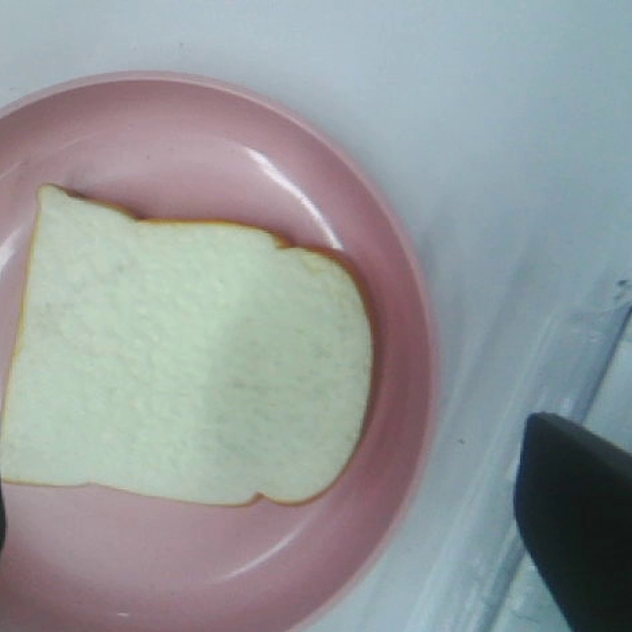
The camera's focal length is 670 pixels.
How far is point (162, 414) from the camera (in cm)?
24.5
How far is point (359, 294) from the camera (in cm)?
24.5
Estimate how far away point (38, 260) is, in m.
0.248
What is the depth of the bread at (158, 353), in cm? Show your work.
True size ~ 12.8 cm
Edge pixels: (21, 331), (368, 389)
Size in the image = sqrt((368 - 21)**2 + (389 - 331)**2) = 352 px
Depth = focal length * true size / size in the image = 670 * 12.8 / 352 = 24.4 cm
